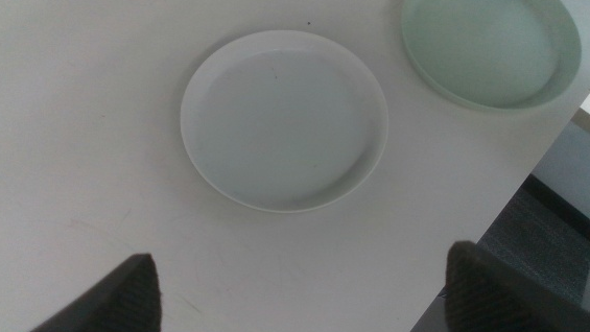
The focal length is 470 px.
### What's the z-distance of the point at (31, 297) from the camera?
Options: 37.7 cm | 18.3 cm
37.7 cm

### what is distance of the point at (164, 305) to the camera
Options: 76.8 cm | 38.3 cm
38.3 cm

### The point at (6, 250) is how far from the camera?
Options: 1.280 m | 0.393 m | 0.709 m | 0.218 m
0.393 m

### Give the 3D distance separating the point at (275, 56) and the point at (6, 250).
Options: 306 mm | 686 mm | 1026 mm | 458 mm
306 mm

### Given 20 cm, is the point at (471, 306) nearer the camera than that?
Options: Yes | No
Yes

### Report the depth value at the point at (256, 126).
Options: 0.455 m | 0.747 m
0.455 m

